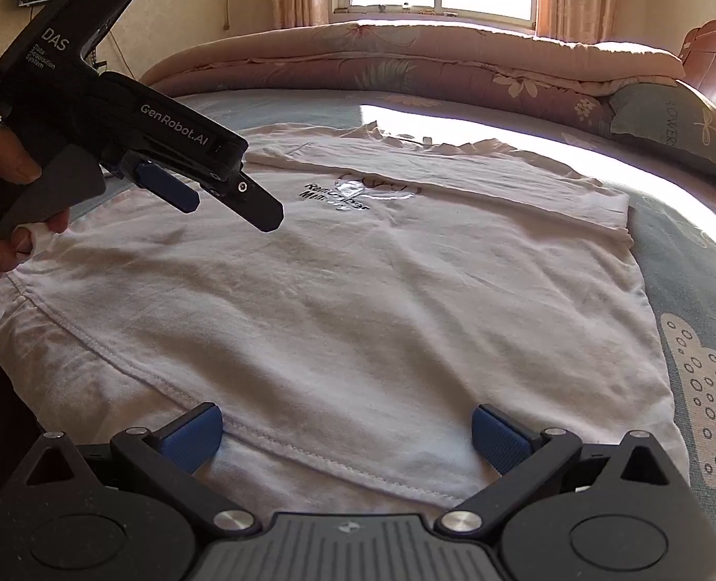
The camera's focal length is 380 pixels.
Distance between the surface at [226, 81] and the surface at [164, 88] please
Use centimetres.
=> 32.5 centimetres
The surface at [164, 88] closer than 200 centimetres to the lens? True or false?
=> True
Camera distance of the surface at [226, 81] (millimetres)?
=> 1110 millimetres
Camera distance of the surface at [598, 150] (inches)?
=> 23.2 inches
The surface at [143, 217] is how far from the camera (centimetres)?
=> 30.0 centimetres
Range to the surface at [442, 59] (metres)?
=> 0.890 metres
